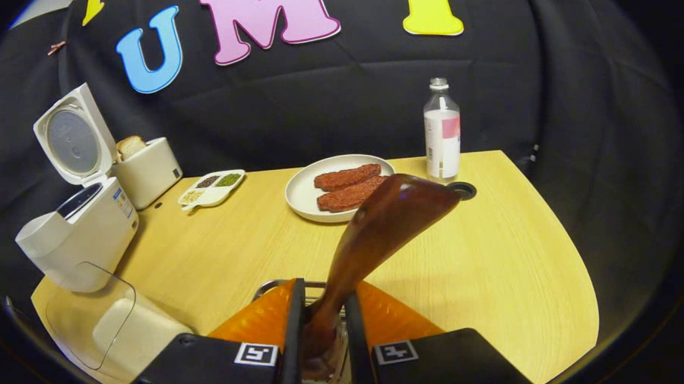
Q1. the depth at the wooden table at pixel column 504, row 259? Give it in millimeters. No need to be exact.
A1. Close to 229mm.

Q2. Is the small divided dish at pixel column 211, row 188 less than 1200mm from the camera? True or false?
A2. True.

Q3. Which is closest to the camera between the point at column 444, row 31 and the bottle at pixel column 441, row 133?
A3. I'd say the bottle at pixel column 441, row 133.

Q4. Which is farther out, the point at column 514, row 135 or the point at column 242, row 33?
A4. Farther: the point at column 514, row 135

